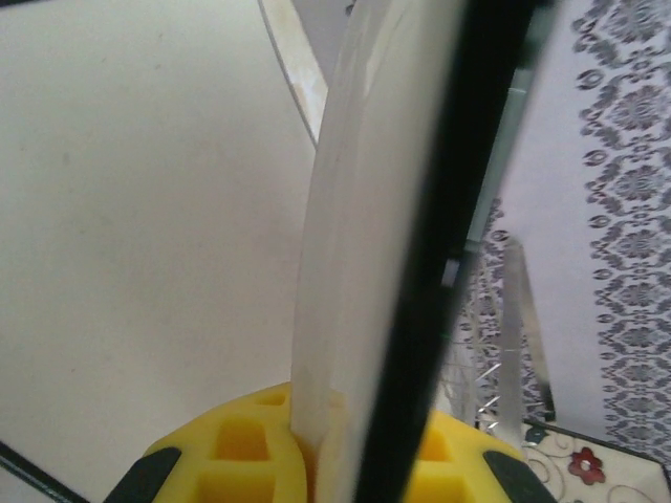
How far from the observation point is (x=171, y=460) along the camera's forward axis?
0.199 ft

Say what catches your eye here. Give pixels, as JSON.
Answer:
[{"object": "plate", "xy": [388, 262]}]

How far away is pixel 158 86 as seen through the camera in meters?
0.18

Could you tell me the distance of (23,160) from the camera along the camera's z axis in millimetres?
131

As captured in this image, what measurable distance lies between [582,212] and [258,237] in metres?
0.27

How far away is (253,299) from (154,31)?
0.439 feet

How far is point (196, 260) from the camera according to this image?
18.9cm

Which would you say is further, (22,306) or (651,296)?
(651,296)

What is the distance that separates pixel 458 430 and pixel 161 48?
0.19 meters

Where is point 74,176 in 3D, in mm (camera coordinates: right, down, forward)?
(-90, -28, 144)

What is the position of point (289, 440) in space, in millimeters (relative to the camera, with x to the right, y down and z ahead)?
(-6, 30, 67)

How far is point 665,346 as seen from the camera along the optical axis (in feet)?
1.31

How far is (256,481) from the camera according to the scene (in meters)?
0.06

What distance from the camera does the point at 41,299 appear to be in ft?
0.43

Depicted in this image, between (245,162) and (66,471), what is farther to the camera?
(245,162)

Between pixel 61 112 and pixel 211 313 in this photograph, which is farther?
pixel 211 313

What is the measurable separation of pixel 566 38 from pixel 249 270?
0.807 feet

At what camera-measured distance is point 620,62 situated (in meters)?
0.26
